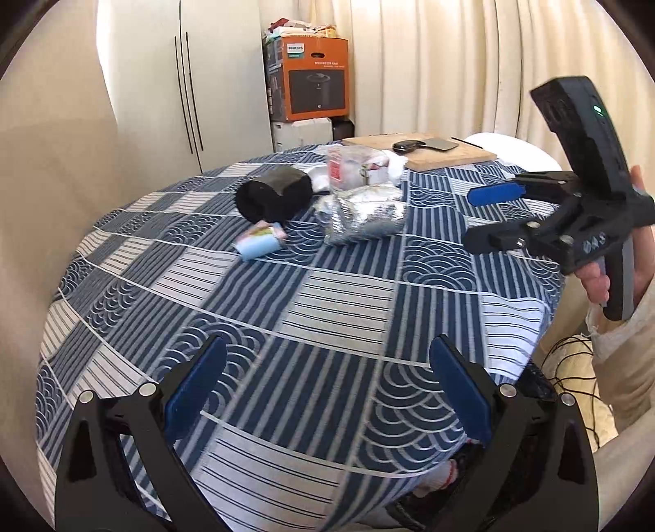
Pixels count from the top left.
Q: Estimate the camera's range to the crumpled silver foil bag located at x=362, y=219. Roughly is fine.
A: 0.22m
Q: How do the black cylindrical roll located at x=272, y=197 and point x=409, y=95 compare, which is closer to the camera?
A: the black cylindrical roll located at x=272, y=197
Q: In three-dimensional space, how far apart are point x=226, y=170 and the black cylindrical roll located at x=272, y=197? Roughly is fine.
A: 0.32m
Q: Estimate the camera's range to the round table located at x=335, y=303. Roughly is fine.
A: 0.19m
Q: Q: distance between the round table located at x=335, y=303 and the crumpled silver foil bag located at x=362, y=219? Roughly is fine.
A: 0.08m
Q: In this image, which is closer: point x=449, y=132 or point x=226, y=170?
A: point x=226, y=170
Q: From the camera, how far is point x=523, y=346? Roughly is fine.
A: 0.15m
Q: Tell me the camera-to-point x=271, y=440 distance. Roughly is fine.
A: 0.11m
